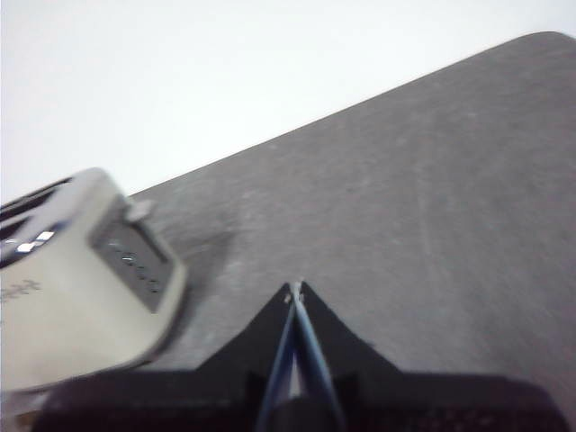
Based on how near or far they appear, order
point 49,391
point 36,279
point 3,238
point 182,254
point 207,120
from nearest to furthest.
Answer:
point 36,279, point 3,238, point 49,391, point 182,254, point 207,120

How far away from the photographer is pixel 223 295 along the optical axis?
1.546ft

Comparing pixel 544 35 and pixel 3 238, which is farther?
pixel 544 35

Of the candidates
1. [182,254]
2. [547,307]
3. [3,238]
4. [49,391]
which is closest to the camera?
[547,307]

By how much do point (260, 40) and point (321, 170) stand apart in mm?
269

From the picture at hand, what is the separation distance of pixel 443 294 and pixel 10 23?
0.808 meters

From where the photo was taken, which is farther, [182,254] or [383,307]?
[182,254]

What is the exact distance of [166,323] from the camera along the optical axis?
43.5 cm

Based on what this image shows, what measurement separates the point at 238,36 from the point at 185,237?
35.3 cm

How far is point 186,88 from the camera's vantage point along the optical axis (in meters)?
0.748

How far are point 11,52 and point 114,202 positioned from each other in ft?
1.710

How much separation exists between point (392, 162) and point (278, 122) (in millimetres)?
308

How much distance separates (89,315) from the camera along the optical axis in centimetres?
37.8

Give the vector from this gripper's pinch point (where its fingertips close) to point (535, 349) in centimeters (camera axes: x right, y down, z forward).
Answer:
(16.4, 6.3, 15.7)

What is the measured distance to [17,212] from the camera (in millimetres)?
458

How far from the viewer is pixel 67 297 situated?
14.34 inches

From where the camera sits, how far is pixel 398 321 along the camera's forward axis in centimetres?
34.4

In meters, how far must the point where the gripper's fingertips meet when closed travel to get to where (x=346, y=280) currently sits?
0.291

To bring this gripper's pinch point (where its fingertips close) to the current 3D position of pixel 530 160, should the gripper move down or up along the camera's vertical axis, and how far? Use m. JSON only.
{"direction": "up", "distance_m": 0.087}

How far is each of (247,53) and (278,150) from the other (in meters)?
0.175

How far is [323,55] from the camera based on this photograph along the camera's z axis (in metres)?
0.707

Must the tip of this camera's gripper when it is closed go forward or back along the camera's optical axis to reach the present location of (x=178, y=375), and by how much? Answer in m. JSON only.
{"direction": "back", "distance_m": 0.066}

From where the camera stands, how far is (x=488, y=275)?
341mm

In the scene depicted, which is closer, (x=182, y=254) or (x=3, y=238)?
(x=3, y=238)

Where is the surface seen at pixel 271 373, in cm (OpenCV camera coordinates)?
(-0.5, 3.2, 8.1)

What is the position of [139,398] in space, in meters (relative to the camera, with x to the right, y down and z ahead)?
(-0.020, 0.024, 0.053)

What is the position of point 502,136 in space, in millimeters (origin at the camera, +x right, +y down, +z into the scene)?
(247, -93, 486)
